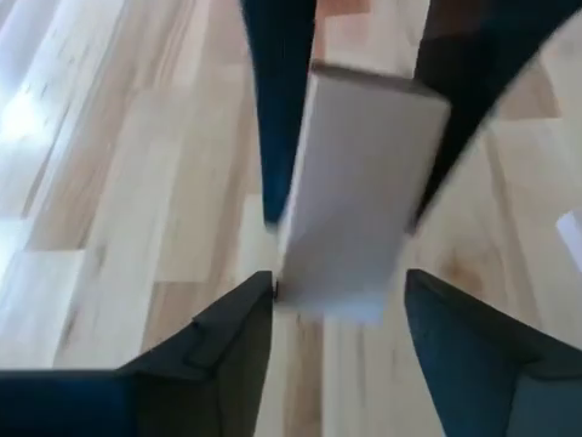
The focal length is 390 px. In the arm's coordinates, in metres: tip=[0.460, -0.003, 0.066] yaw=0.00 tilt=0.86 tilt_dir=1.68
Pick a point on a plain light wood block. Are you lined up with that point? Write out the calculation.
Plain light wood block: at (374, 119)
Spot straight below the gripper: (344, 290)
Gap right in the picture ≈ 0.010 m
Gap up in the picture ≈ 0.023 m
Picture right, in the arm's axes = (cos(yaw), sin(yaw)) = (cos(0.00), sin(0.00)) = (1.000, 0.000)
Picture up, in the arm's axes = (-sin(yaw), cos(yaw)) = (0.000, 1.000)
Move = gap right × picture right + gap up × picture up = 0.010 × (1.000, 0.000) + 0.023 × (0.000, 1.000) = (0.010, 0.023) m
Goal = tip + move = (0.460, -0.003) + (0.010, 0.023) = (0.470, 0.020) m
Distance to move = √(0.010² + 0.023²) = 0.025 m
Lined up (within 0.02 m)? 0.025 ≥ 0.02, so no
